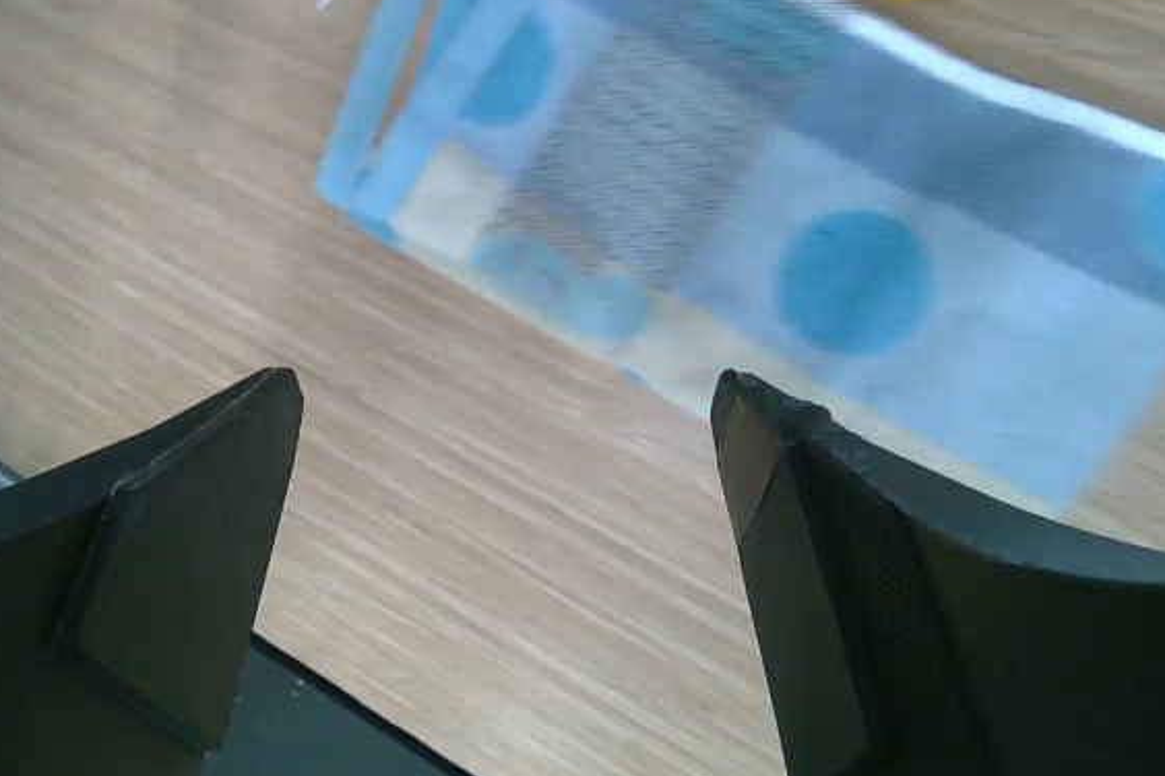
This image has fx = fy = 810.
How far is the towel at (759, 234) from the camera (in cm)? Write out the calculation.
True span ≈ 12.8 cm
Opposite edges: (682, 406), (860, 10)
Span in pixels = √((860 - 682)² + (406 - 10)²) = 434 px
Depth = focal length × true span / span in pixels = 810 × 12.8 / 434 = 23.9 cm
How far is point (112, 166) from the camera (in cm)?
34.4
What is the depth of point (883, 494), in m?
0.089
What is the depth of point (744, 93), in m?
0.240
